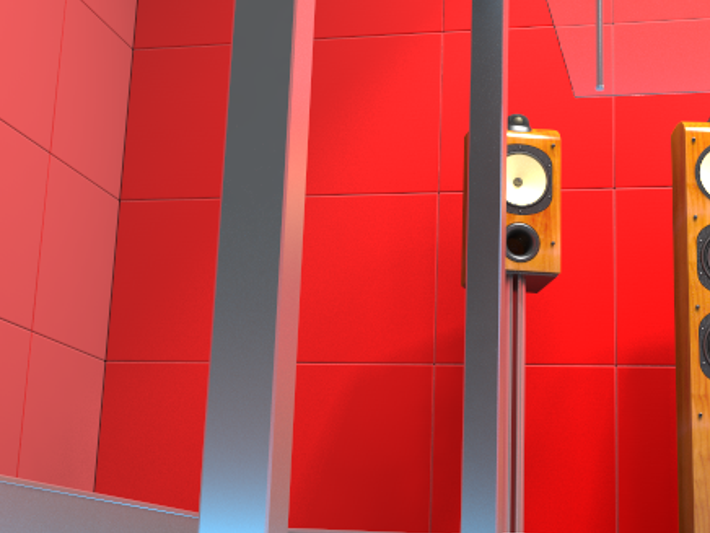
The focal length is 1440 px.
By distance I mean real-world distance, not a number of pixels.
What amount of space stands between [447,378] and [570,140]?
2.51 feet

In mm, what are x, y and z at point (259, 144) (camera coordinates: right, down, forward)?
(-34, -44, 519)

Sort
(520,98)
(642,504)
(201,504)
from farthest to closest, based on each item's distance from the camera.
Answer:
(520,98) → (642,504) → (201,504)

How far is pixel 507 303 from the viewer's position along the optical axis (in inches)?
140

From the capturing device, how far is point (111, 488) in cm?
424

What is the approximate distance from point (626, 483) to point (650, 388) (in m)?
0.26

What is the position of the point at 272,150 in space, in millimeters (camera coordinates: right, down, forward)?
(-30, -42, 517)

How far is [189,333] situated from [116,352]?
0.78ft

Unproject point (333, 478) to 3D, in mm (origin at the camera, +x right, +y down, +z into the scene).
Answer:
(-63, 591, 4090)

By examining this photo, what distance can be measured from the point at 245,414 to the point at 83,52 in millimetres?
3829

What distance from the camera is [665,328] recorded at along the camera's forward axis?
13.0 ft

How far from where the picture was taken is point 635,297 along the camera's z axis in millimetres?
4004

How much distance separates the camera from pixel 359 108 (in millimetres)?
4322

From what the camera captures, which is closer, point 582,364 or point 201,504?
point 201,504

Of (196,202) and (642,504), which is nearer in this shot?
(642,504)

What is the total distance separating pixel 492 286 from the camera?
1.03m

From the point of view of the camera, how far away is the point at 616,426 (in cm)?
394

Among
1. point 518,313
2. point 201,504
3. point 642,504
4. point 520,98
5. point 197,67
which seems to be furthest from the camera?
point 197,67

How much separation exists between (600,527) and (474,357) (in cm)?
299

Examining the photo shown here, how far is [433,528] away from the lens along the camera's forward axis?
13.1ft

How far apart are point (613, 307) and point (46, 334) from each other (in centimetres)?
156

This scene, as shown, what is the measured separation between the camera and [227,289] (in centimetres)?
51
